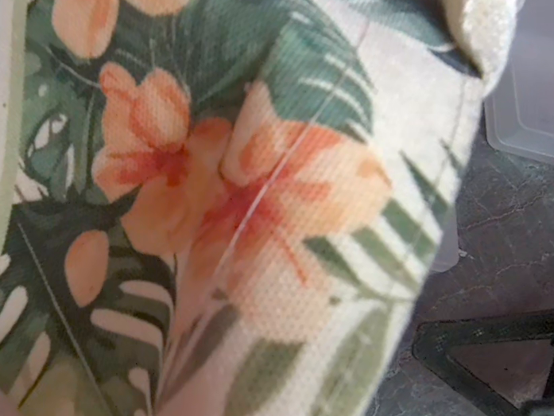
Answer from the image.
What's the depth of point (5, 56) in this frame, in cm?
~13.3 cm.
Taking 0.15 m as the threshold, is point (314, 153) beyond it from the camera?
No.
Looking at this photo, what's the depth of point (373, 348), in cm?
~8.2 cm.
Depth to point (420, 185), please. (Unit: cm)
~9.5 cm.
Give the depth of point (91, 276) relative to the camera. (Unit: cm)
~11.9 cm.
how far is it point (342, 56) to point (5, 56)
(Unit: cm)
~9.0 cm.
